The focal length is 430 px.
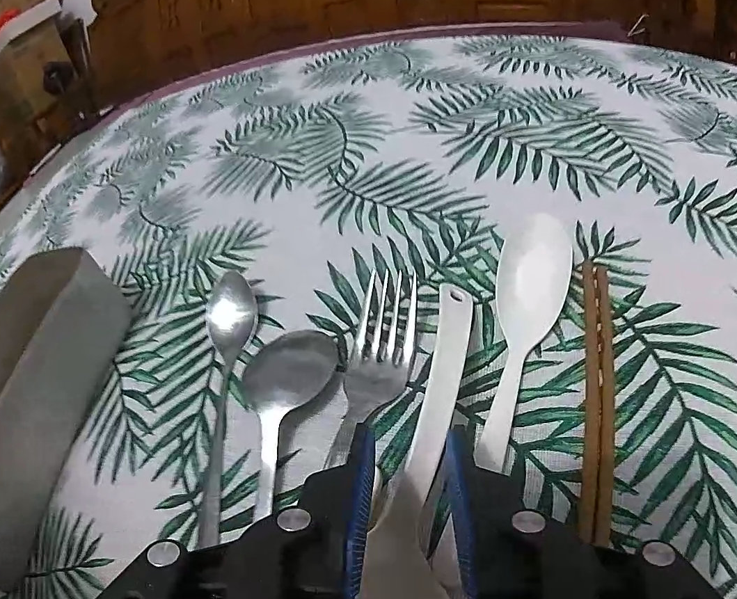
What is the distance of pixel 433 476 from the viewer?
13.3cm

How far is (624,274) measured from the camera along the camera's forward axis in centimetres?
17.5

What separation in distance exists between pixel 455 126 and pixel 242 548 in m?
0.311

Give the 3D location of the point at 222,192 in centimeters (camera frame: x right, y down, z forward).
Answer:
(-11.8, -8.7, 32.3)

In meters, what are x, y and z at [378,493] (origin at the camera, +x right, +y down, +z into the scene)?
(0.002, 0.068, 0.139)

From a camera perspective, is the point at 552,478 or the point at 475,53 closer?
the point at 552,478

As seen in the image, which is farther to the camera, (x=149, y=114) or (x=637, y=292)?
(x=149, y=114)

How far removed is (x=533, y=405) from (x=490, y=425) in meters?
0.019

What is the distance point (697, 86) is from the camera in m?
0.305

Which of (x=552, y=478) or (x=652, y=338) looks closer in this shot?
(x=552, y=478)

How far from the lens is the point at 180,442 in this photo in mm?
175

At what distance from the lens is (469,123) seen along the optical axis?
304 millimetres

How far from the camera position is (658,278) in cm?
16.9

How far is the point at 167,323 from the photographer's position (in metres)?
0.230

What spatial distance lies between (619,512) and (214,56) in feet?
5.361

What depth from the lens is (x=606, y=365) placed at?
0.475 ft

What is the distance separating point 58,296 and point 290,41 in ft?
4.186

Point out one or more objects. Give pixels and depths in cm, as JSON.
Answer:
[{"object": "leaf-print tablecloth", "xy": [726, 213], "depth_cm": 18.5}, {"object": "white ladle-shaped spoon", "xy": [413, 533], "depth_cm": 11.6}, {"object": "fork", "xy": [372, 345], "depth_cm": 18.4}]
